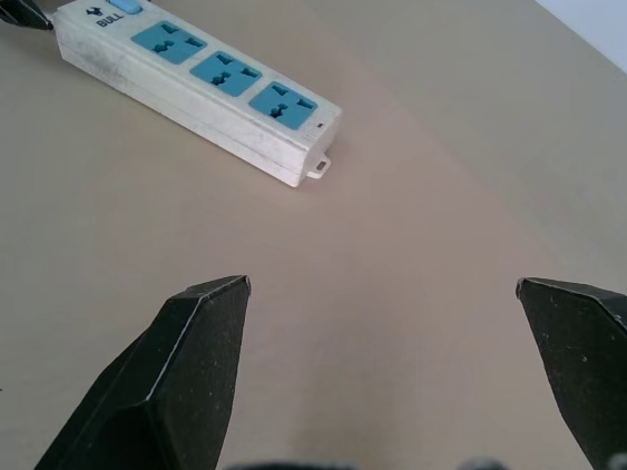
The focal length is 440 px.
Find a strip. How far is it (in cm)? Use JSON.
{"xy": [195, 72], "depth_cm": 25.4}
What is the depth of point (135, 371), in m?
0.06
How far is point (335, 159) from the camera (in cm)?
31.5
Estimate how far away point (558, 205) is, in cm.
37.8
